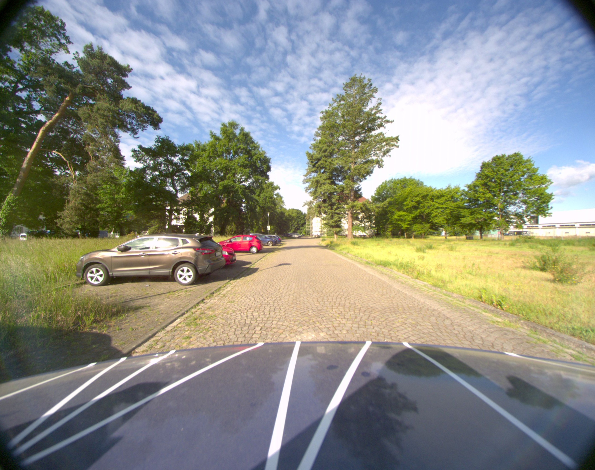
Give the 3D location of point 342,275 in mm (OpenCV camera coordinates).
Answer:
(1726, 1483, 8218)

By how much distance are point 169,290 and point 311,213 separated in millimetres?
38137

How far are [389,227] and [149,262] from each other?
5096 cm

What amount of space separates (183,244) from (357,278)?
5973 mm

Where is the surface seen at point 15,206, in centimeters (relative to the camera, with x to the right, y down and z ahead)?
(-2540, -276, 1873)

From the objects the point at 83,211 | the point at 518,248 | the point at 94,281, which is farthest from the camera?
the point at 83,211

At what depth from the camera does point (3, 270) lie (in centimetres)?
390

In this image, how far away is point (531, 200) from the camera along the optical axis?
23.3 m

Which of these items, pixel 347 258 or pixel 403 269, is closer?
pixel 403 269

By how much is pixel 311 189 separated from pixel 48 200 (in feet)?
124

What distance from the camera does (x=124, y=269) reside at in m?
6.21

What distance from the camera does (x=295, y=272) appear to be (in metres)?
8.58

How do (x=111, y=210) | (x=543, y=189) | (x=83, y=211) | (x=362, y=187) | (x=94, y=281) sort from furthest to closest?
(x=111, y=210), (x=362, y=187), (x=543, y=189), (x=83, y=211), (x=94, y=281)

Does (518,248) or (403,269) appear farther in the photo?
(518,248)

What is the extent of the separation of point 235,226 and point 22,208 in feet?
137

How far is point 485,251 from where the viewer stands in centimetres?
1632

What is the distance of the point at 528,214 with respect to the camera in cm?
2494

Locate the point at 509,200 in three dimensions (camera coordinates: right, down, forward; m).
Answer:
(25.79, -4.50, 25.61)

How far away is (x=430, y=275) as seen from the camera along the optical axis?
718 cm

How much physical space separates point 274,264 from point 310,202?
33.8 meters

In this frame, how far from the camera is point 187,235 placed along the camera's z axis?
43.6 meters

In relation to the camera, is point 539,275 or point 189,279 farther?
point 539,275

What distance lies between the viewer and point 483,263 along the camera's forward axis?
10568 millimetres
